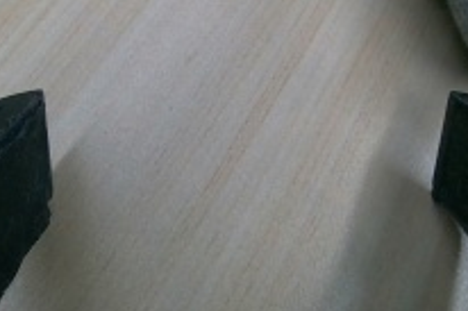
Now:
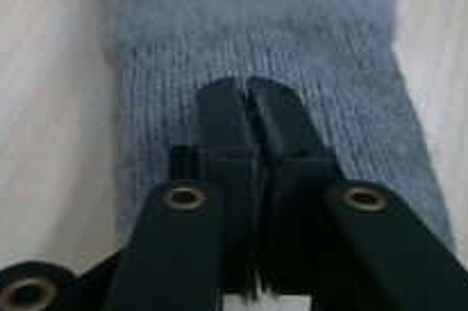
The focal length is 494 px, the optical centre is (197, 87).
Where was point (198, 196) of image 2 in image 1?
on the gripper
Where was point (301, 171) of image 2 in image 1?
on the gripper
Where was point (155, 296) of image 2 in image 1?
on the gripper
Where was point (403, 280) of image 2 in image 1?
on the gripper
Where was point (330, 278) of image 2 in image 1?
on the gripper
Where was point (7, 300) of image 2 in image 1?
on the gripper
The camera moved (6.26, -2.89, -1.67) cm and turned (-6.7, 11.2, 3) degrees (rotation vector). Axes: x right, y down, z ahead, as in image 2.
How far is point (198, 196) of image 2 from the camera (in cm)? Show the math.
Same point in image 1: it moves with the camera, so can't triangulate
Depth by eye ≈ 7.3 cm
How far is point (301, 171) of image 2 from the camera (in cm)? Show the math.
Same point in image 1: it moves with the camera, so can't triangulate
Depth by eye ≈ 7.8 cm
